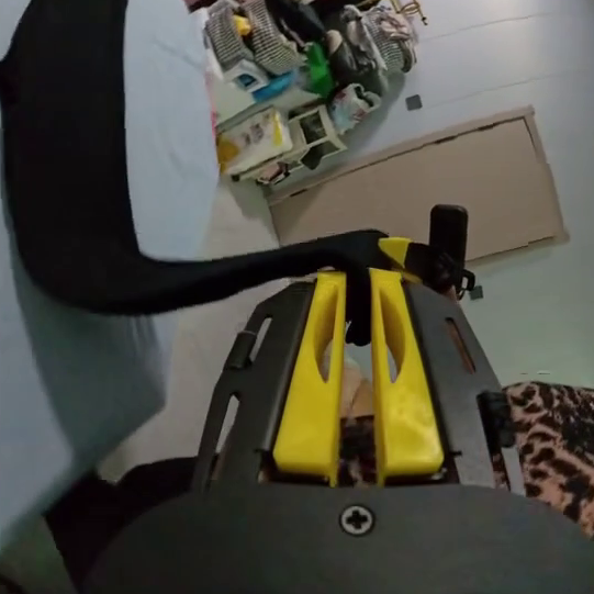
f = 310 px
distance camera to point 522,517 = 3.9cm.
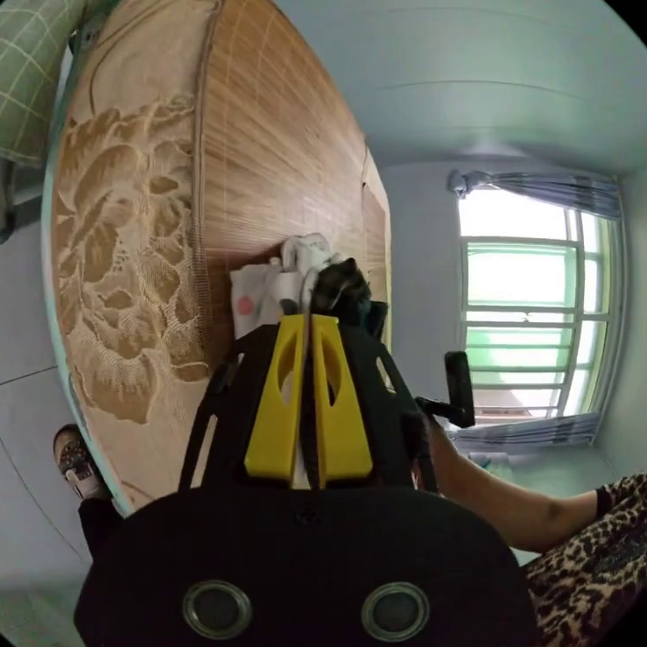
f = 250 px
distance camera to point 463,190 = 206.9cm.
